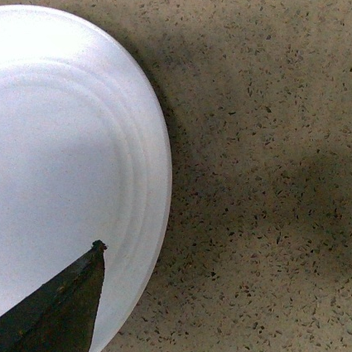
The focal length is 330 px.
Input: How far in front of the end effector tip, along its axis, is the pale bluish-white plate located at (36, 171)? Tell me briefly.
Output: Looks like 9.2 cm.
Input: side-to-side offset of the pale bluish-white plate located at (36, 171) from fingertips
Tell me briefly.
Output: Approximately 10.9 cm left.
